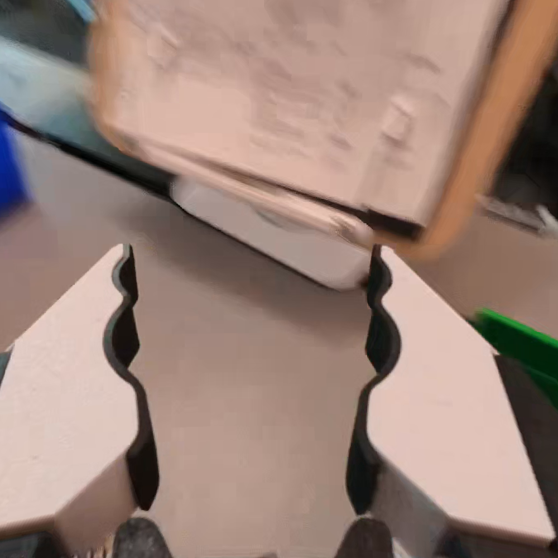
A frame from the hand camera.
Ranking the surface at (x=239, y=96) and the surface at (x=134, y=166) by depth, the farther comes out as the surface at (x=134, y=166).
Comparing how far the surface at (x=235, y=153) and the surface at (x=30, y=219) are from the camera, the farther is the surface at (x=30, y=219).
The scene depth at the surface at (x=362, y=408) is 0.079 m.
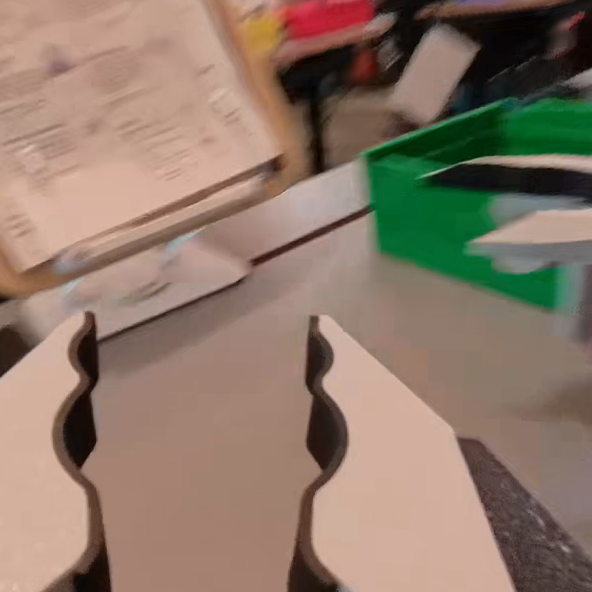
Ranking the surface at (x=34, y=230) and the surface at (x=224, y=550) by depth, the farther comes out as the surface at (x=34, y=230).
Comparing how far the surface at (x=262, y=24) and the surface at (x=587, y=164) are from the camera, the farther is the surface at (x=262, y=24).
The scene depth at the surface at (x=163, y=567) is 0.277 m.
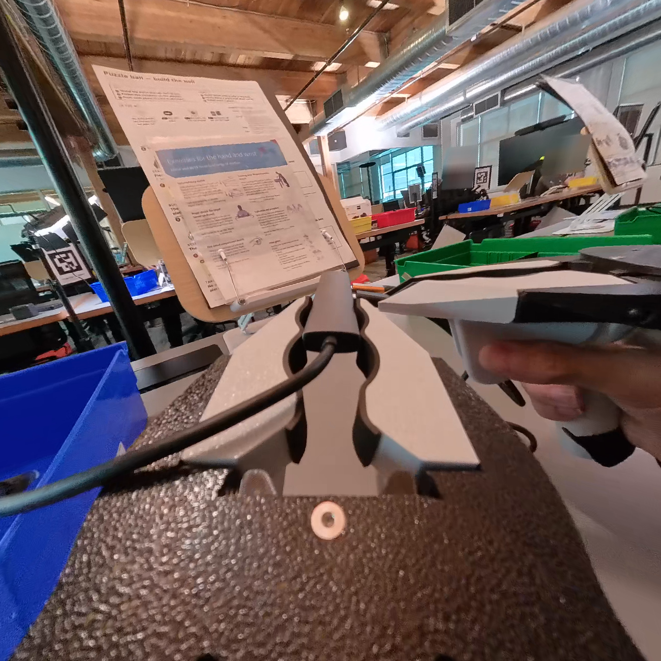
Ranking the surface at (x=55, y=119) and the surface at (x=211, y=473) by depth, the farther comes out as the surface at (x=55, y=119).
Comparing how far the surface at (x=616, y=61) and the surface at (x=271, y=397) are from the camera, the farther is the surface at (x=616, y=61).
The scene depth at the surface at (x=107, y=506) is 0.056 m.
